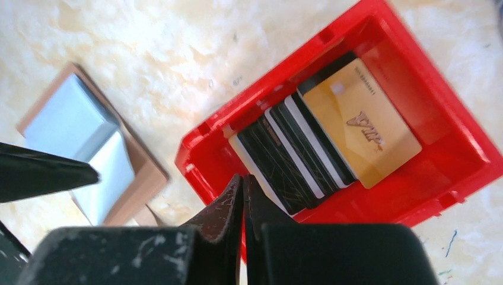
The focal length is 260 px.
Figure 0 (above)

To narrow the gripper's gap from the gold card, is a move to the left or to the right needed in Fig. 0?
right

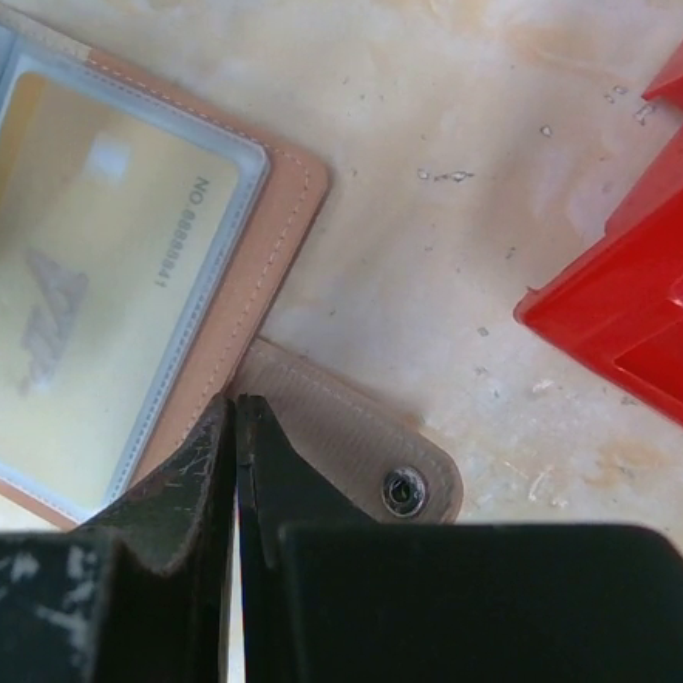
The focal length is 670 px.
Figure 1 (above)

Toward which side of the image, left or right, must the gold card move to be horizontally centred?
right

